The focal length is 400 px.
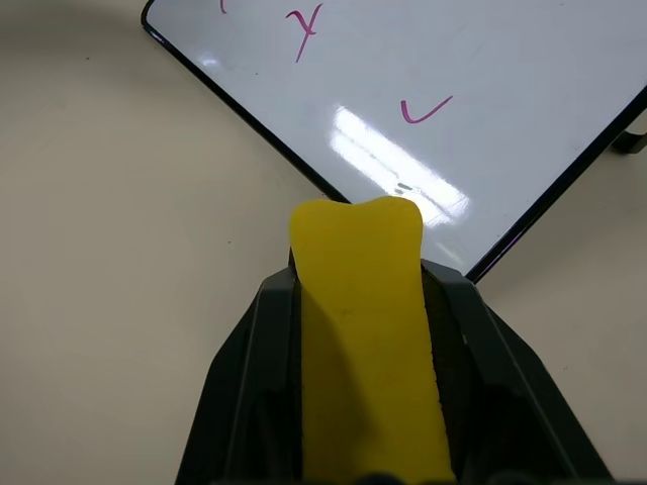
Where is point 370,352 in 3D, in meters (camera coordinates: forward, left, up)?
(0.081, -0.011, -0.022)

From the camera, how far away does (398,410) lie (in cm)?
7.6

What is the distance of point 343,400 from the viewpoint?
0.253 ft

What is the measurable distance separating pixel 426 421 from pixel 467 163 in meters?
0.118

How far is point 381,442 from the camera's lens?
7.4 cm

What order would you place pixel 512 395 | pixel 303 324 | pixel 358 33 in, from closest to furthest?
pixel 512 395
pixel 303 324
pixel 358 33

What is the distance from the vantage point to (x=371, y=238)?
9.0 centimetres

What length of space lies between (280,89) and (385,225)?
5.75 inches

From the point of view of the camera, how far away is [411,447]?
0.243 ft

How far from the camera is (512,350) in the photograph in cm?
6.6

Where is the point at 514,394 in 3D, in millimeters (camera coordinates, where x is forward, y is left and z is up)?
(60, -30, -23)

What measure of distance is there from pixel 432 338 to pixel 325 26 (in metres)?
0.178

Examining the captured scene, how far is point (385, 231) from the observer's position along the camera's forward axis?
92mm

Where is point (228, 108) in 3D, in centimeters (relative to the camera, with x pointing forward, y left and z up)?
(22.8, 5.1, 7.7)

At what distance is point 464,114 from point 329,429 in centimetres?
14.2

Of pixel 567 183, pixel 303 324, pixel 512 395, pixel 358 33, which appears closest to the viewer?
pixel 512 395

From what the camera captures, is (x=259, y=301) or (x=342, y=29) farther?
(x=342, y=29)

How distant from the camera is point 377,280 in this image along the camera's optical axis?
8.6cm

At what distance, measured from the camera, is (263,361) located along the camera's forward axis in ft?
0.210

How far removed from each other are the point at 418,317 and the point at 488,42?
0.461ft

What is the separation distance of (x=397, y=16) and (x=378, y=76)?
0.030 meters

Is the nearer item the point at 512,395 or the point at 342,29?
the point at 512,395

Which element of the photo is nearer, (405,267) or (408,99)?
(405,267)
